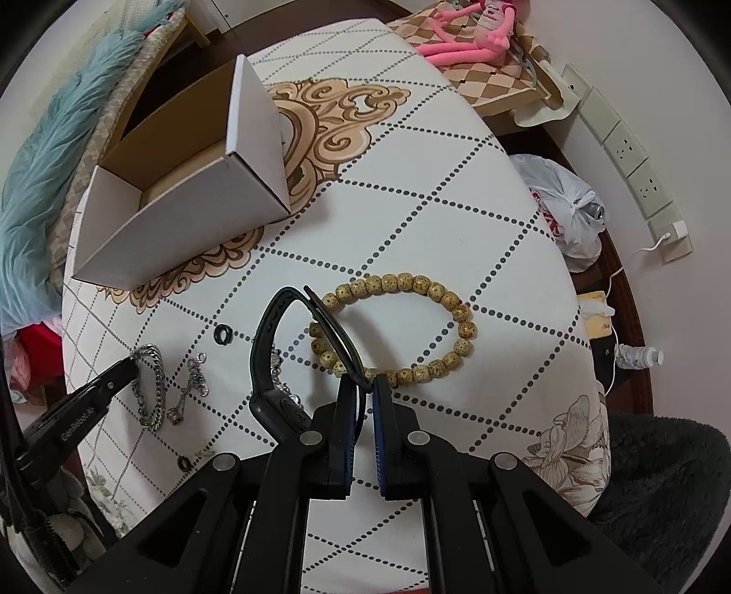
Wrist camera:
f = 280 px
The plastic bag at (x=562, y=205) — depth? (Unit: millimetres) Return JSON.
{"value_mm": 386}
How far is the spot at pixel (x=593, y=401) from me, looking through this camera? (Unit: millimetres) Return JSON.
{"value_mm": 120}
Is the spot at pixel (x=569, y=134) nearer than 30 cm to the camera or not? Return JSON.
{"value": false}
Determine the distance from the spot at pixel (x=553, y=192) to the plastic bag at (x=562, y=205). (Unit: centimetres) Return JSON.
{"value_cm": 4.3}
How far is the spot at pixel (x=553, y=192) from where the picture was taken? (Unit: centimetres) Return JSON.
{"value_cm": 40.8}
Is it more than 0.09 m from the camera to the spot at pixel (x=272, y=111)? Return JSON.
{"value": true}
